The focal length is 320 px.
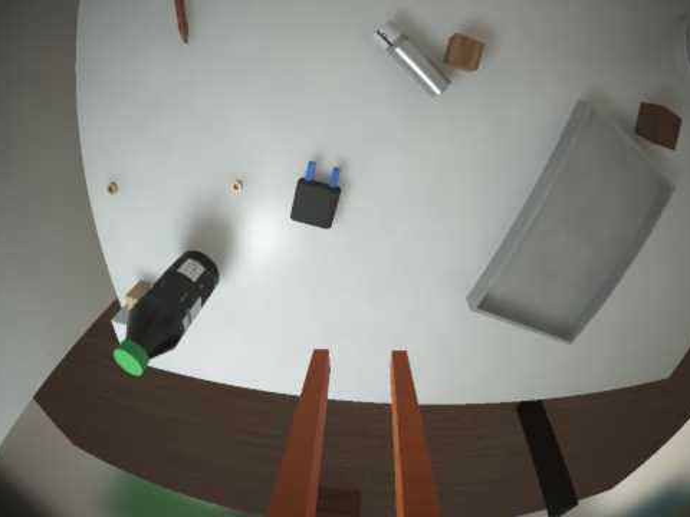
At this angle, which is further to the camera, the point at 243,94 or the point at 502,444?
the point at 502,444

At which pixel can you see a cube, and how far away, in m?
(463, 52), 0.196 m

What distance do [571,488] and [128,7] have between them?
2011 mm

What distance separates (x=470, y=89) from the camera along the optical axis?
230mm

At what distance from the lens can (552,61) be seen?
204 mm

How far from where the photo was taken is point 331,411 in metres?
1.72

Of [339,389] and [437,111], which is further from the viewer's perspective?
[339,389]

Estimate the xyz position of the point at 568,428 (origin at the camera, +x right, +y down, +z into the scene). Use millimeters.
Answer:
(1699, 1321, 1787)

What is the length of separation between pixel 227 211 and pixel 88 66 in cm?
24.9

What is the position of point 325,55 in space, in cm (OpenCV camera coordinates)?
(-1.8, -16.8, 22.8)

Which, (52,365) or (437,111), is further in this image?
(52,365)

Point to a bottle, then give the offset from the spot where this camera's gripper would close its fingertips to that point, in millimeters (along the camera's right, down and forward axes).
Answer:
(167, 310), offset (-162, 7, 131)

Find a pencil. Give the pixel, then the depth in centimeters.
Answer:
(181, 20), 20.5 centimeters

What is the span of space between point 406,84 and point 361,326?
0.844 ft

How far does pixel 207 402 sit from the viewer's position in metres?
1.82

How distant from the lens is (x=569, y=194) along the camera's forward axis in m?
0.26

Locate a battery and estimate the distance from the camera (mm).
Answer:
(411, 58), 206 mm

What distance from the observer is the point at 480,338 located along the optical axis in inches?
14.03

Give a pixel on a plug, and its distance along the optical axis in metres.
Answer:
(315, 198), 0.275 metres

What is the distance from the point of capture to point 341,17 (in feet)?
0.69

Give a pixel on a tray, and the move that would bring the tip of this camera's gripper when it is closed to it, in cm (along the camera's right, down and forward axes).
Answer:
(574, 230), offset (23.5, -6.9, 15.8)

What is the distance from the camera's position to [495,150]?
9.94 inches

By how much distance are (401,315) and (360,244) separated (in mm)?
98
